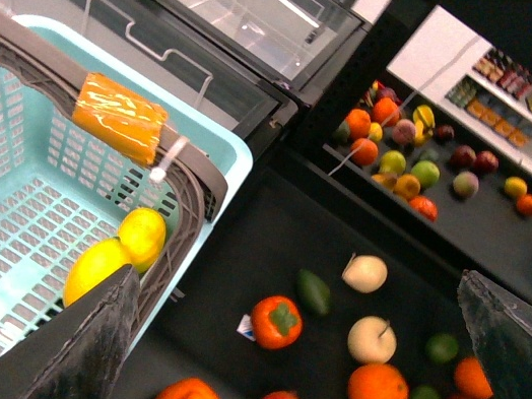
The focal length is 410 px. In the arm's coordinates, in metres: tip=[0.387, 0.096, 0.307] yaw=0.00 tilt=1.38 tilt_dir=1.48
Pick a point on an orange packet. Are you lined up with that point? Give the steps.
Orange packet: pixel (120, 117)
Spot straight below the gripper: below the picture
Offset right in the picture: about -0.062 m
Offset up in the picture: about 0.122 m
Picture right, in the arm's axes = (cos(yaw), sin(yaw)) = (cos(0.00), sin(0.00)) = (1.000, 0.000)
Picture up, in the arm's axes = (-sin(yaw), cos(yaw)) = (0.000, 1.000)
Move = offset right * picture right + offset up * picture up = -0.062 * (1.000, 0.000) + 0.122 * (0.000, 1.000) = (-0.062, 0.122) m
Target = tip + move = (0.387, 0.096) + (-0.062, 0.122) = (0.325, 0.218) m
Length of the move = sqrt((-0.062)^2 + 0.122^2) = 0.137 m
Lined up (within 0.02 m)? 0.137 >= 0.02, so no
